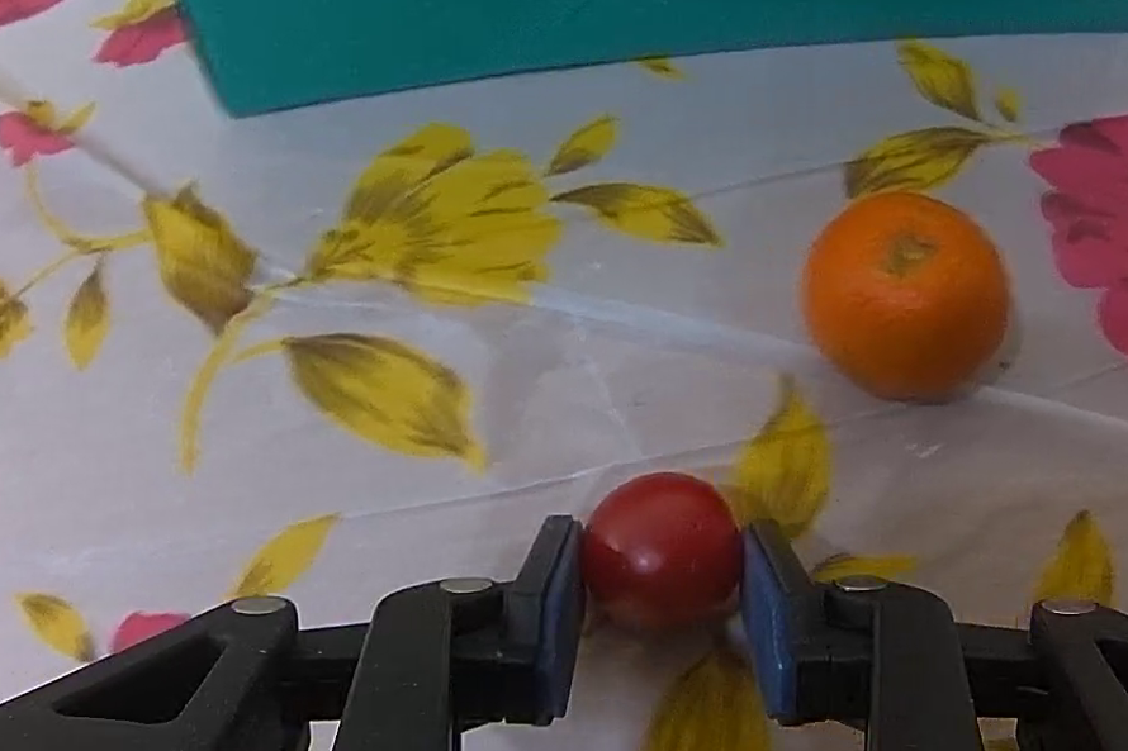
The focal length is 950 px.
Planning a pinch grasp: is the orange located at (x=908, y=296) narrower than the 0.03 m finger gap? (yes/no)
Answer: no
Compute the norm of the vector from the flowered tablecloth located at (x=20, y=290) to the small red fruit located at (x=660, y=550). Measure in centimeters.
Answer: Looks like 17.5 cm.
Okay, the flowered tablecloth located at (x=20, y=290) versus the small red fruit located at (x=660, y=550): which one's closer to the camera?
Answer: The closer one is the small red fruit.
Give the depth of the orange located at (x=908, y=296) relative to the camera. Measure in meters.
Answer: Roughly 0.170 m from the viewpoint.
